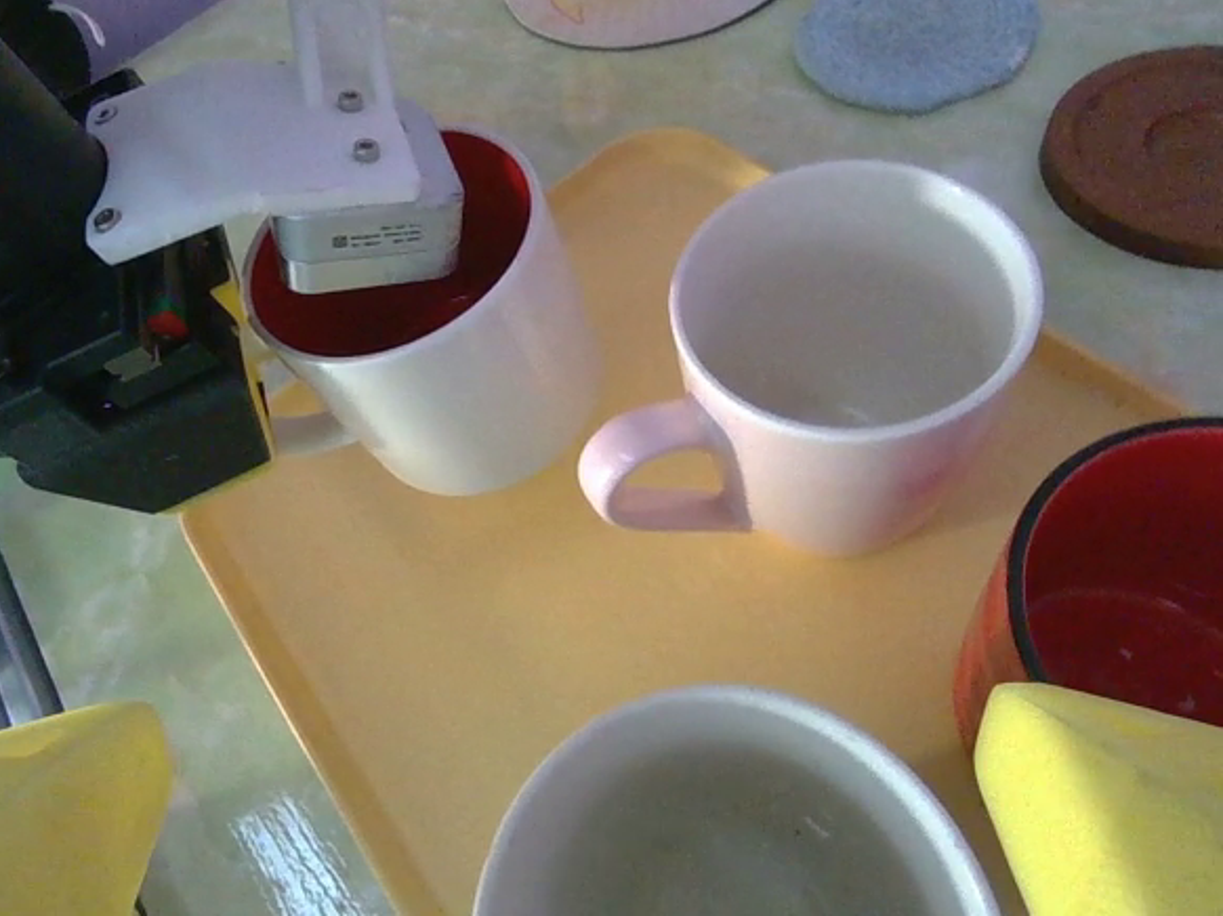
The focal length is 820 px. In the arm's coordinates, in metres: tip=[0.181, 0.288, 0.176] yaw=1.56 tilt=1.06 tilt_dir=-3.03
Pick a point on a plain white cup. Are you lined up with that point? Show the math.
Plain white cup: at (740, 814)
Spot straight below the gripper: (700, 875)
Offset right in the picture: about 0.013 m
Offset up in the picture: about 0.011 m
Picture right, in the arm's axes = (cos(yaw), sin(yaw)) = (cos(1.56), sin(1.56)) = (0.011, 1.000)
Picture up, in the arm's axes = (-sin(yaw), cos(yaw)) = (-1.000, 0.011)
Move = offset right * picture right + offset up * picture up = 0.013 * (0.011, 1.000) + 0.011 * (-1.000, 0.011) = (-0.011, 0.013) m
Target = tip + move = (0.181, 0.288) + (-0.011, 0.013) = (0.170, 0.301) m
Distance to move = sqrt((-0.011)^2 + 0.013^2) = 0.017 m
Lined up (within 0.02 m)? 0.017 < 0.02, so yes
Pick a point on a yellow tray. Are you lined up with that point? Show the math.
Yellow tray: at (427, 643)
Spot straight below the gripper: (700, 875)
Offset right in the picture: about -0.084 m
Offset up in the picture: about 0.072 m
Picture right, in the arm's axes = (cos(yaw), sin(yaw)) = (cos(1.56), sin(1.56)) = (0.011, 1.000)
Picture up, in the arm's axes = (-sin(yaw), cos(yaw)) = (-1.000, 0.011)
Move = offset right * picture right + offset up * picture up = -0.084 * (0.011, 1.000) + 0.072 * (-1.000, 0.011) = (-0.073, -0.083) m
Target = tip + move = (0.181, 0.288) + (-0.073, -0.083) = (0.108, 0.205) m
Distance to move = sqrt((-0.073)^2 + (-0.083)^2) = 0.111 m
Lined up (within 0.02 m)? 0.111 >= 0.02, so no
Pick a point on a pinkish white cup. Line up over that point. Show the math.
Pinkish white cup: at (856, 391)
Spot straight below the gripper: (700, 875)
Offset right in the picture: about 0.067 m
Offset up in the picture: about 0.136 m
Picture right, in the arm's axes = (cos(yaw), sin(yaw)) = (cos(1.56), sin(1.56)) = (0.011, 1.000)
Picture up, in the arm's axes = (-sin(yaw), cos(yaw)) = (-1.000, 0.011)
Move = offset right * picture right + offset up * picture up = 0.067 * (0.011, 1.000) + 0.136 * (-1.000, 0.011) = (-0.135, 0.068) m
Target = tip + move = (0.181, 0.288) + (-0.135, 0.068) = (0.046, 0.356) m
Distance to move = sqrt((-0.135)^2 + 0.068^2) = 0.151 m
Lined up before the move (within 0.02 m)? 0.151 >= 0.02, so no
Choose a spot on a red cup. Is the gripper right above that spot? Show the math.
Red cup: at (1108, 580)
Spot straight below the gripper: (700, 875)
Offset right in the picture: about 0.119 m
Offset up in the picture: about 0.065 m
Picture right, in the arm's axes = (cos(yaw), sin(yaw)) = (cos(1.56), sin(1.56)) = (0.011, 1.000)
Picture up, in the arm's axes = (-sin(yaw), cos(yaw)) = (-1.000, 0.011)
Move = offset right * picture right + offset up * picture up = 0.119 * (0.011, 1.000) + 0.065 * (-1.000, 0.011) = (-0.064, 0.120) m
Target = tip + move = (0.181, 0.288) + (-0.064, 0.120) = (0.117, 0.408) m
Distance to move = sqrt((-0.064)^2 + 0.120^2) = 0.136 m
Lined up (within 0.02 m)? 0.136 >= 0.02, so no
